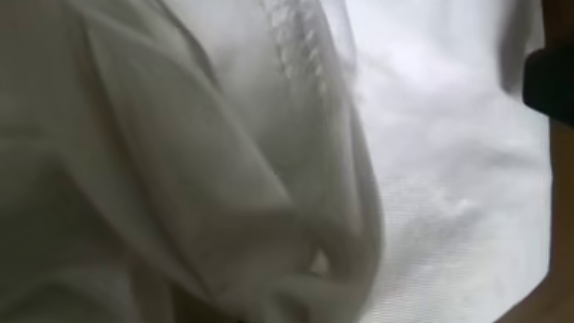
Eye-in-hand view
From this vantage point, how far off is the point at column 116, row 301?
Along the camera's viewing axis, the point at column 116, row 301 is 10 cm out.

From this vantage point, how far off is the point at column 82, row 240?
Along the camera's viewing axis, the point at column 82, row 240 is 10 cm out.

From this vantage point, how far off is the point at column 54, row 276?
Along the camera's viewing axis, the point at column 54, row 276 is 9 cm out.

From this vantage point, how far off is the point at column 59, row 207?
Along the camera's viewing axis, the point at column 59, row 207 is 10 cm out.

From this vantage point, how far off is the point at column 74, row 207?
Along the camera's viewing axis, the point at column 74, row 207 is 10 cm out.

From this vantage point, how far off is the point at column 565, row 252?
Along the camera's viewing axis, the point at column 565, row 252 is 25 cm out.

